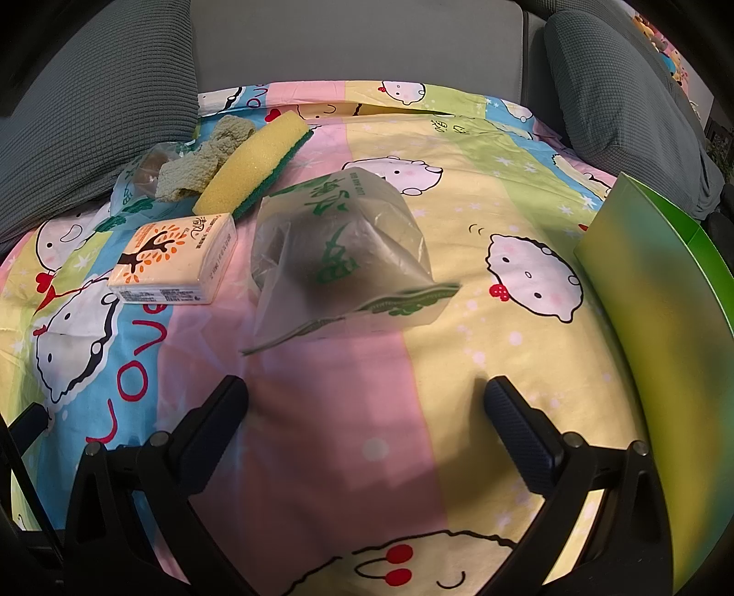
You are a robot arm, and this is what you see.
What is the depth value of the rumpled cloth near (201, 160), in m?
Its depth is about 0.130 metres.
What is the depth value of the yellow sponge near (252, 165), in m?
Its depth is about 0.128 metres.
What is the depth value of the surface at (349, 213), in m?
Its depth is about 0.082 metres.
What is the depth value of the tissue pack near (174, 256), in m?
Its depth is about 0.114 metres.
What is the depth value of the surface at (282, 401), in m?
Its depth is about 0.100 metres.
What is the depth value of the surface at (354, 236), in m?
Its depth is about 0.080 metres.
